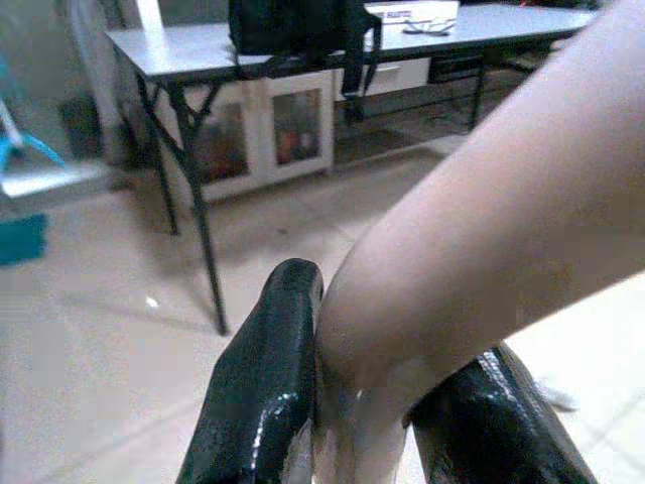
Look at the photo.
Input: Between the surface at 488,278 and the surface at 431,19, which is nearer the lens?
Output: the surface at 488,278
Input: How far does the camera sit from the surface at 352,384?
Output: approximately 6.5 centimeters
Input: Need depth of the surface at 545,159 from the camera.
Output: approximately 6.8 centimeters
Input: Assess if the pale dustpan handle at 484,252 is at a larger distance from the camera than the surface at 102,457. Write 1 for yes and 0 for no.
Output: 0
Input: Give an estimate of the distance between the surface at 329,377 and the pale dustpan handle at 484,252.
Output: approximately 3.4 centimeters
Input: What's the range from the camera to the surface at 547,268?
Output: approximately 6.9 centimeters
